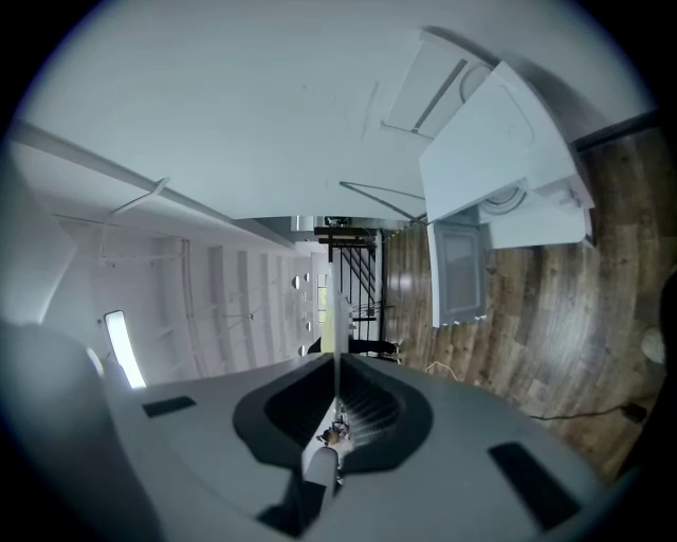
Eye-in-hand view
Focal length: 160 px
Under 8 ft from the camera, pixel (414, 186)? (yes/no) yes
depth from camera for pixel (386, 187)
Use a full sentence. The camera sees pixel (386, 187) at a depth of 3.2 ft.
Depth to pixel (386, 249), please. Use a full sentence. From where the picture was taken, pixel (386, 249) is about 8.9 ft away.
